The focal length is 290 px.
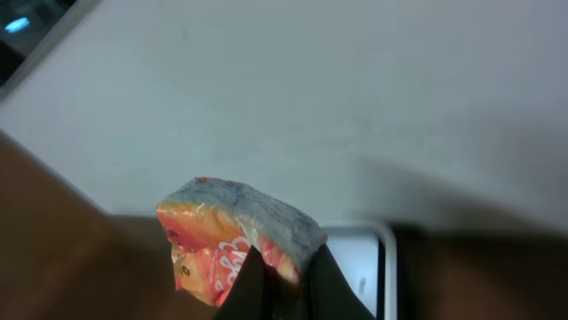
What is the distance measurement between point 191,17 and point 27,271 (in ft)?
2.625

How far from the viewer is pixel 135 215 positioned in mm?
716

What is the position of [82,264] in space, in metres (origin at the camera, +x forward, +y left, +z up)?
(0.668, 0.465, -0.247)

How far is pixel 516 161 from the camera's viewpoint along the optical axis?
0.213 m

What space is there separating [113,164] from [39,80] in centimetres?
17.7

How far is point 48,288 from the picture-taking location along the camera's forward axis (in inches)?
26.07

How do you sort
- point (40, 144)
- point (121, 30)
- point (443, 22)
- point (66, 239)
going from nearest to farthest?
point (443, 22) < point (121, 30) < point (40, 144) < point (66, 239)

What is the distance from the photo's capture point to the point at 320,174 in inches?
12.08

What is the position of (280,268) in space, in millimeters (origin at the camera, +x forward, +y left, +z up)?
(77, 0, -29)

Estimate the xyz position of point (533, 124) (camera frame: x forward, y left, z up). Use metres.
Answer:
(0.192, -0.170, 0.023)

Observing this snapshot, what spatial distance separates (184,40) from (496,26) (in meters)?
0.234

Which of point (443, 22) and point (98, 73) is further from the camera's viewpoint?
point (98, 73)

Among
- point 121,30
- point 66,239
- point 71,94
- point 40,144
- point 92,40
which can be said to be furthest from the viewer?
point 66,239

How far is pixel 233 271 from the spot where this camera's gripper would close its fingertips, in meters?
0.026

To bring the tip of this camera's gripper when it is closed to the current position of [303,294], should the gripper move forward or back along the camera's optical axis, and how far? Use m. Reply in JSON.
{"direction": "back", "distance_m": 0.019}

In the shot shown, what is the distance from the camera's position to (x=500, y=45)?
171 millimetres

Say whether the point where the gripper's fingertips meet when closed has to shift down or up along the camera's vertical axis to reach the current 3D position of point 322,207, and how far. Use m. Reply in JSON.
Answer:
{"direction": "down", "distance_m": 0.024}

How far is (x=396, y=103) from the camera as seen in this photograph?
0.221 metres

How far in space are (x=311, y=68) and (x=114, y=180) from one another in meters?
0.534

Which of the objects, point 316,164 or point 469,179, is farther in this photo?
point 316,164

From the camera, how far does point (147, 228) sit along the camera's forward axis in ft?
2.119

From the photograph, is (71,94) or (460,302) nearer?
(460,302)

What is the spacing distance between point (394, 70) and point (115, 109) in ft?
1.198

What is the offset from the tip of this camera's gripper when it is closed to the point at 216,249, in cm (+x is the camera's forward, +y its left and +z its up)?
(1.7, 2.5, 0.0)

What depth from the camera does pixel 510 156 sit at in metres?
0.212

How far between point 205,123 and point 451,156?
0.247 m

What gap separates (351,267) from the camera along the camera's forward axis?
245 millimetres
